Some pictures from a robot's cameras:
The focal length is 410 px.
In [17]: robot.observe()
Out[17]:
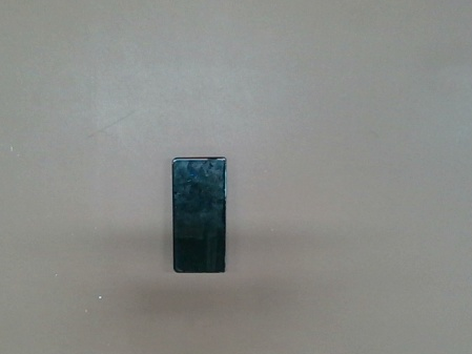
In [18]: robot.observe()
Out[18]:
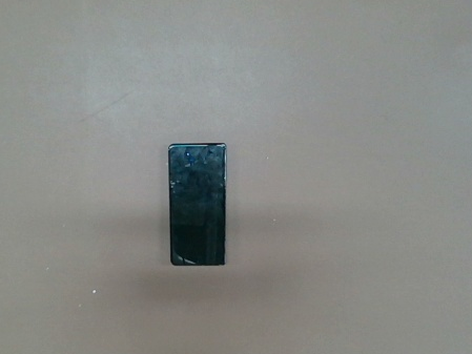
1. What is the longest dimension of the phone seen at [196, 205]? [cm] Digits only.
15.4
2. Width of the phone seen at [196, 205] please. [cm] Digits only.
7.0
